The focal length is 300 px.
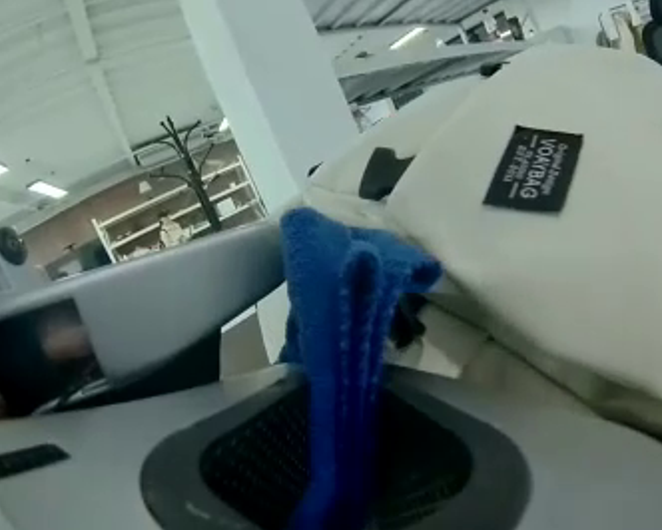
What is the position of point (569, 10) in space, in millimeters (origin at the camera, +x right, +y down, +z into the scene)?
(3584, -3640, 2715)

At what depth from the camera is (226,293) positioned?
3.56 inches

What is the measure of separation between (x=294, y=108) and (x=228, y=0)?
0.276 m

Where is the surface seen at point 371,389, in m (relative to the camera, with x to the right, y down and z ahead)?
(0.013, 0.040, 0.093)

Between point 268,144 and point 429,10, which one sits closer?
point 268,144

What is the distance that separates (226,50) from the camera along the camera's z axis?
0.519m

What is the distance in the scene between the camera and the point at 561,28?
289.1cm

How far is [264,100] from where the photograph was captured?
532 millimetres

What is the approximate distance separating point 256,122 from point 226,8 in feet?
0.827

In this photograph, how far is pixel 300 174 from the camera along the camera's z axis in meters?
0.588

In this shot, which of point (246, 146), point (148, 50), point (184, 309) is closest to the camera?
point (184, 309)

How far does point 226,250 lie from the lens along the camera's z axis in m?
0.090

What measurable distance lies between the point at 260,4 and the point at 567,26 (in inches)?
208.06

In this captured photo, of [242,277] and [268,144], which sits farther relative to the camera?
[268,144]

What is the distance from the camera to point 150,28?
1.807 meters

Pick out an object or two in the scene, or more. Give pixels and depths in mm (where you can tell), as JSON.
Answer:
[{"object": "backpack", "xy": [657, 242]}, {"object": "cloth", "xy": [337, 343], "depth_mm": 91}]

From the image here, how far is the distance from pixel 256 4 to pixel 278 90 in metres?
0.210

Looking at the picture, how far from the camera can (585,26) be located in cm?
267.8
